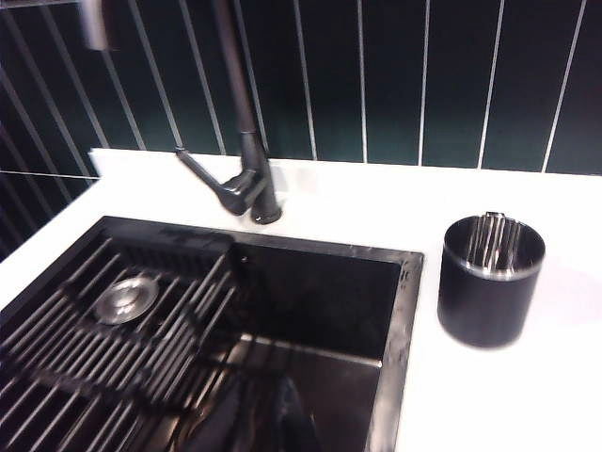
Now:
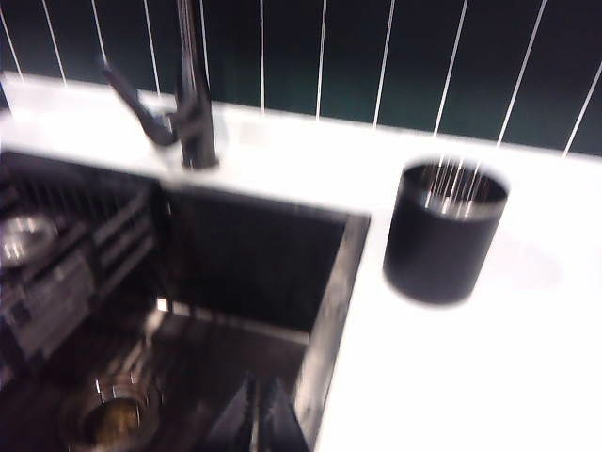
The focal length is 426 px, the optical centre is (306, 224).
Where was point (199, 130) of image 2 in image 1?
[262, 188]
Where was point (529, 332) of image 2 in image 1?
[576, 367]
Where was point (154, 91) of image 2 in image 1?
[219, 155]
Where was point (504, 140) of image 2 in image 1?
[547, 171]
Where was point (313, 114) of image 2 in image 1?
[361, 162]
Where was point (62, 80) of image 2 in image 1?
[142, 152]
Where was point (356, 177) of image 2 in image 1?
[407, 213]
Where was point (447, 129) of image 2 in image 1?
[490, 166]
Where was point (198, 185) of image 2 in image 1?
[266, 235]
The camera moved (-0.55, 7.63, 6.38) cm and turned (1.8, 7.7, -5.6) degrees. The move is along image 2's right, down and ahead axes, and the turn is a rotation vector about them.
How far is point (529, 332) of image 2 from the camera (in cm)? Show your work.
In image 1: (576, 367)
Lens distortion: small
Corrected for the turn = (576, 367) rotated by (-1.8, -7.7, 5.6) degrees = (490, 393)
Shift in y = 393 - 332 = 61 px
Pixels from centre = 393 - 224 = 169 px
Depth = (focal length × move down - pixels from centre × move ahead) / shift = (426 × 7.63 - 169 × 6.38) / 61 = (3250.38 - 1078.22) / 61 = 2172.16 / 61 = 35.6 cm
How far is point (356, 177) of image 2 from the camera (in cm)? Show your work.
In image 1: (407, 213)
Lens distortion: small
Corrected for the turn = (407, 213) rotated by (-1.8, -7.7, 5.6) degrees = (348, 233)
Shift in y = 233 - 177 = 56 px
Pixels from centre = 233 - 224 = 9 px
Depth = (focal length × move down - pixels from centre × move ahead) / shift = (426 × 7.63 - 9 × 6.38) / 56 = (3250.38 - 57.42) / 56 = 3192.96 / 56 = 57.0 cm
